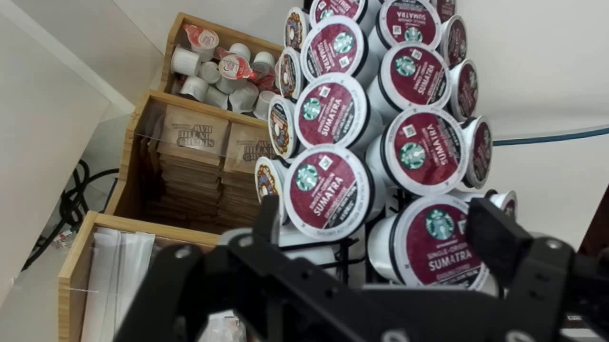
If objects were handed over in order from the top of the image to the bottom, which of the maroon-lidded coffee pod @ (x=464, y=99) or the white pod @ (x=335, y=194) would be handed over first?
the maroon-lidded coffee pod
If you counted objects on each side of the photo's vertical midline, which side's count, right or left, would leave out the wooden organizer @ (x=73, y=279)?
right
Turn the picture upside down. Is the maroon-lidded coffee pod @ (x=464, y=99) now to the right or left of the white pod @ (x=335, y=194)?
left
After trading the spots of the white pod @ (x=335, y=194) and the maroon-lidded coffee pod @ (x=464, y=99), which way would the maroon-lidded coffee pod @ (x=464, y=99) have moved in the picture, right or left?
left
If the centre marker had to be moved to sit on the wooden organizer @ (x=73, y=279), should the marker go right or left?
left
